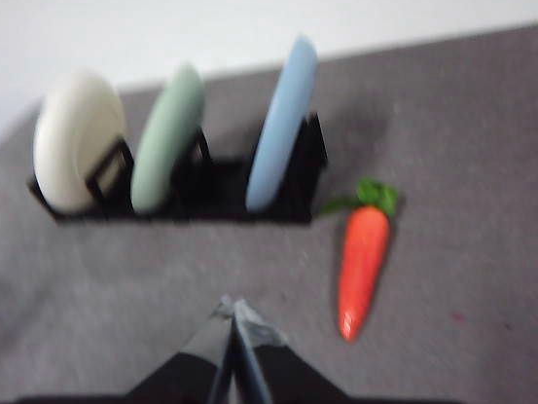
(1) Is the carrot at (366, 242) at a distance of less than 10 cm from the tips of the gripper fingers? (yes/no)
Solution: No
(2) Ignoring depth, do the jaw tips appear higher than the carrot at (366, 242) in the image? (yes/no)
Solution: No
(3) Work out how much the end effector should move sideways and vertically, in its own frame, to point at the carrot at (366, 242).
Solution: Right by 12.8 cm and down by 9.5 cm
